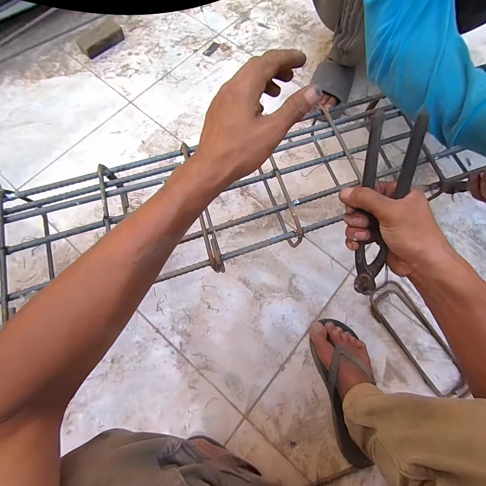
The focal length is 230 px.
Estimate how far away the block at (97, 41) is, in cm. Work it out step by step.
Edge pixels: (80, 50), (120, 26)
Actual span: about 15.3 cm
Span in pixels = sqrt((120 - 80)^2 + (50 - 26)^2) = 47 px
Distance from the camera = focal length * actual span / span in pixels = 230 * 15.3 / 47 = 74.9 cm
